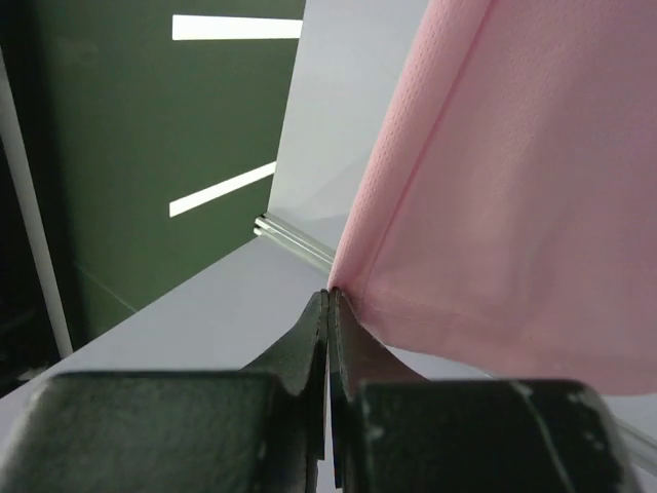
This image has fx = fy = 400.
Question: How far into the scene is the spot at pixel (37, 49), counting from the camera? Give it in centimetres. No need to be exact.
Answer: 118

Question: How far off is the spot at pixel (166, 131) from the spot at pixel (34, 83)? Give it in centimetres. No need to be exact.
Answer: 60

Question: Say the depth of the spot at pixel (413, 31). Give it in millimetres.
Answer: 436

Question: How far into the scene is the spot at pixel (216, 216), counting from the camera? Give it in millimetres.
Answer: 1075

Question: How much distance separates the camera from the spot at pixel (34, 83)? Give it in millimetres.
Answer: 1262

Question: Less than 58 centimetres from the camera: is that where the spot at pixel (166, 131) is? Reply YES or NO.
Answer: NO

